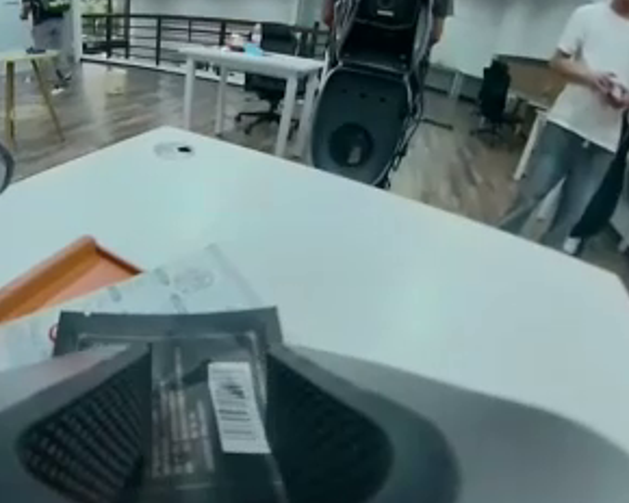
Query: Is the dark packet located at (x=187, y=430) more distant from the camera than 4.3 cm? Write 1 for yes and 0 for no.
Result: 1
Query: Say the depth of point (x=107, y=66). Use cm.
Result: 417.8 cm
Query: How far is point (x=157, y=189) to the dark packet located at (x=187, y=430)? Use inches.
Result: 13.0 in
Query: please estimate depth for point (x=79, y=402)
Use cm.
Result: 6.6 cm
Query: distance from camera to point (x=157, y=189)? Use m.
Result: 0.362 m
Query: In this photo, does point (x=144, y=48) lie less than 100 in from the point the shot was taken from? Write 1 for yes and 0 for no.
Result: 0
